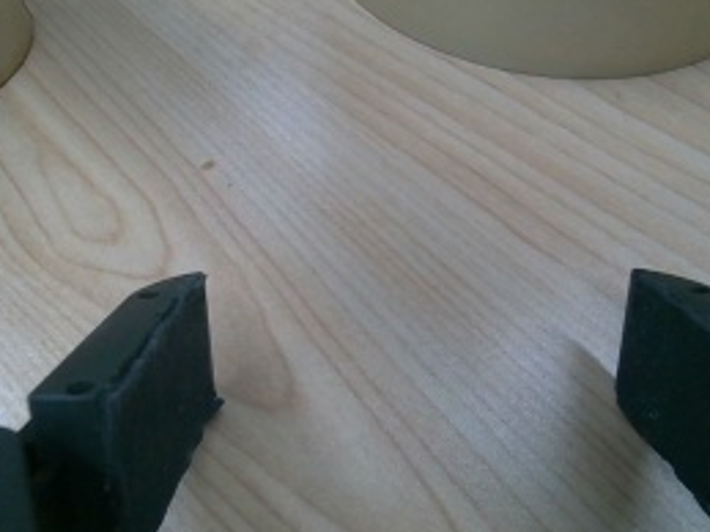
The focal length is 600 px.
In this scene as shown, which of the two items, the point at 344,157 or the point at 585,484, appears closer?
the point at 585,484

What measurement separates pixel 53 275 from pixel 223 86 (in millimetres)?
58

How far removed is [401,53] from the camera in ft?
0.48

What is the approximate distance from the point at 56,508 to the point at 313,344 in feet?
0.18

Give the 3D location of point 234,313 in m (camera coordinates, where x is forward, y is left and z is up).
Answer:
(0.112, 0.023, -0.009)

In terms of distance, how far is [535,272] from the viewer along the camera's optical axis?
0.12 meters

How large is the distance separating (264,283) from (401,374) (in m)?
0.03

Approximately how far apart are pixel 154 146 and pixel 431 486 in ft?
0.30

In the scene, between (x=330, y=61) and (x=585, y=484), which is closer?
(x=585, y=484)

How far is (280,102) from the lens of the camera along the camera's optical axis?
0.456 feet

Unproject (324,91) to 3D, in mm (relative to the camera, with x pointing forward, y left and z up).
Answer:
(141, 7, 41)

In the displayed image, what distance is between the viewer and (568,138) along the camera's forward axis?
0.435 ft

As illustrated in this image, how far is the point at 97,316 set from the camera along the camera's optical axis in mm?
113

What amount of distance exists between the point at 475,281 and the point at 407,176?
2.8 centimetres

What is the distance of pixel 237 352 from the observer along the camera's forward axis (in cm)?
10.9

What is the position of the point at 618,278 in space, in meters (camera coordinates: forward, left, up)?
(0.115, -0.051, -0.002)

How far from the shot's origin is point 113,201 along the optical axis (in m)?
0.13

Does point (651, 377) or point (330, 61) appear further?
point (330, 61)

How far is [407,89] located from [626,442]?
0.293 ft

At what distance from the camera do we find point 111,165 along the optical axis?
5.14 inches

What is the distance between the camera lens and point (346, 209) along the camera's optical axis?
12.4 cm

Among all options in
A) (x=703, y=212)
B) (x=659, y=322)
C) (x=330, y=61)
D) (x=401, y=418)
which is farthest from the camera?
(x=330, y=61)

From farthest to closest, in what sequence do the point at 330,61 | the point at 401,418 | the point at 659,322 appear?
the point at 330,61, the point at 401,418, the point at 659,322
